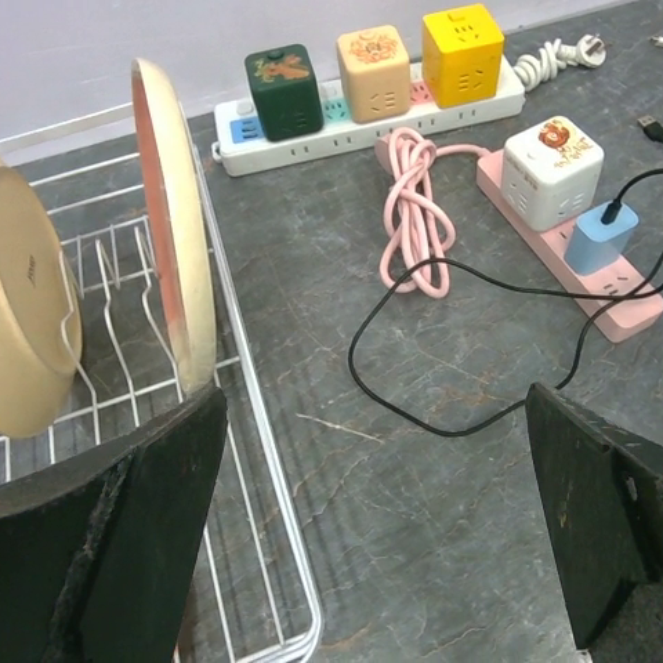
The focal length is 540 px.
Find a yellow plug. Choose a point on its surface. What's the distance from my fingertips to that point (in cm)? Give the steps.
Where the fingertips would meet: pixel (376, 400), depth ≈ 14.9 cm
Yellow plug: pixel (462, 37), depth ≈ 47.2 cm
Ahead = object depth − fingertip depth = 47.2 − 14.9 = 32.3 cm
Right of the fingertips ≈ 7.2 cm
Down from the fingertips ≈ -27.8 cm
Total distance = √(ahead² + right² + down²) = √(32.3² + 7.2² + (-27.8)²) = 43.2 cm
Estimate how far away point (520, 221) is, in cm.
45.7
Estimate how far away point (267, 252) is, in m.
0.476
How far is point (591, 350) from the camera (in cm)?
41.1
